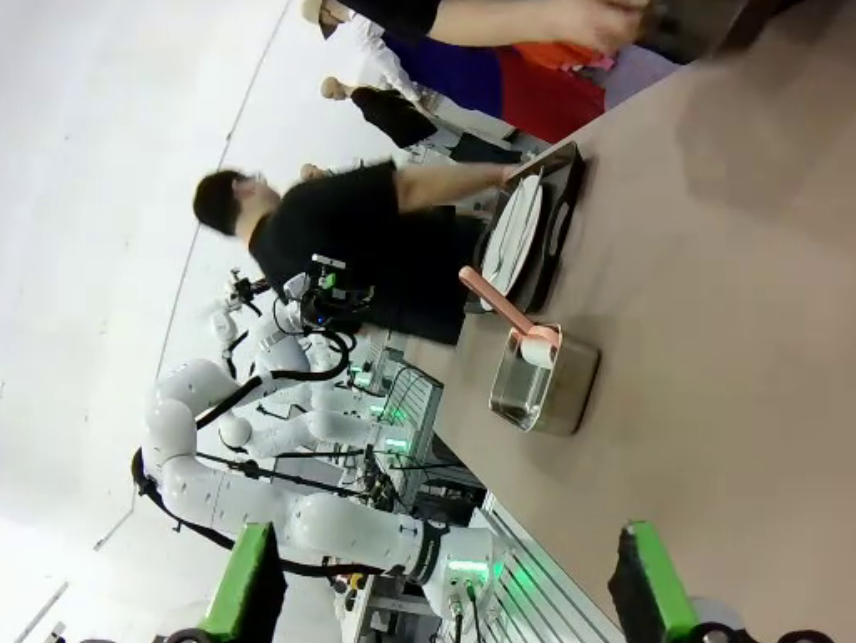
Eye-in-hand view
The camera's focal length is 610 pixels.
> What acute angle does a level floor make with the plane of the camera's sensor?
Roughly 79°
